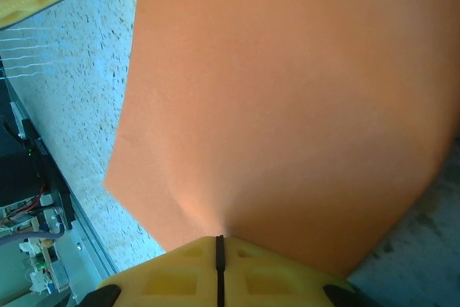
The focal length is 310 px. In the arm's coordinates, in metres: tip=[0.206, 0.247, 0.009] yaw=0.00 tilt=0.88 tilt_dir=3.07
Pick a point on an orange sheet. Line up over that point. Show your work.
Orange sheet: pixel (294, 104)
Spot straight below the gripper: (231, 245)
Offset right in the picture ~ 0.018 m
Offset up in the picture ~ 0.051 m
Picture right, in the arm's axes = (cos(yaw), sin(yaw)) = (cos(0.00), sin(0.00)) = (1.000, 0.000)
Picture up, in the arm's axes = (-sin(yaw), cos(yaw)) = (0.000, 1.000)
Move = offset right * picture right + offset up * picture up = 0.018 * (1.000, 0.000) + 0.051 * (0.000, 1.000) = (0.018, 0.051) m
Goal = tip + move = (0.206, 0.247) + (0.018, 0.051) = (0.224, 0.298) m
Distance to move = sqrt(0.018**2 + 0.051**2) = 0.054 m
Lined up already (within 0.02 m)? 0.054 >= 0.02, so no
